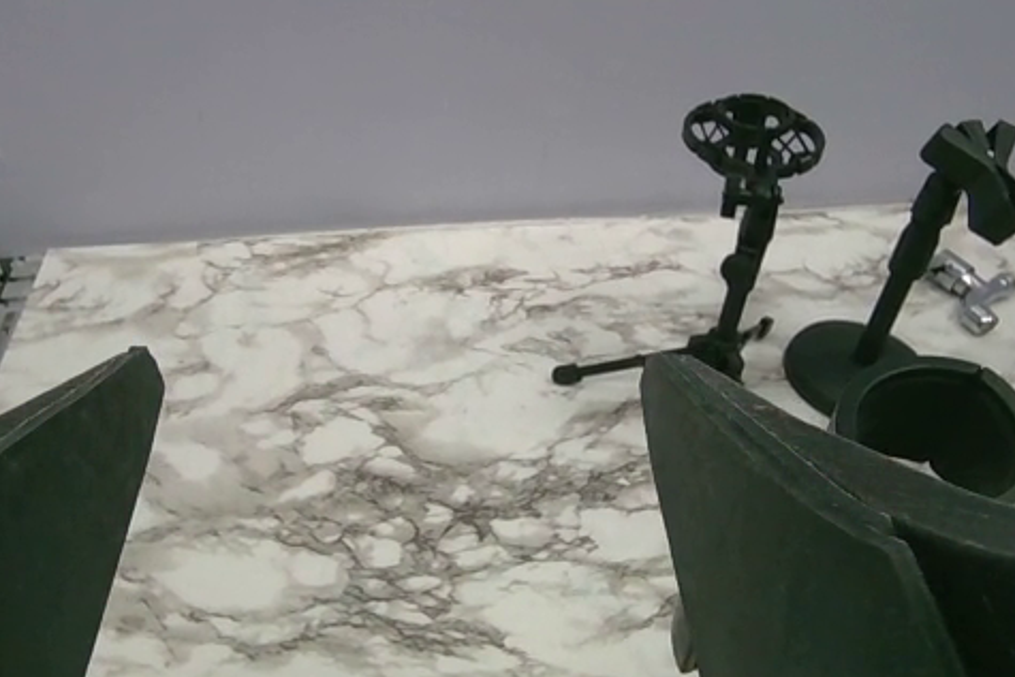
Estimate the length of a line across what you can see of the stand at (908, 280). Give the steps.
Actual span ≈ 23.5 cm
Edge pixels: (819, 411), (1014, 128)
Span in pixels = √((1014 − 819)² + (411 − 128)²) = 344 px
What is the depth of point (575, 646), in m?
0.486
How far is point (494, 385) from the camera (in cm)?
64.4
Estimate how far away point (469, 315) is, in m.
0.708
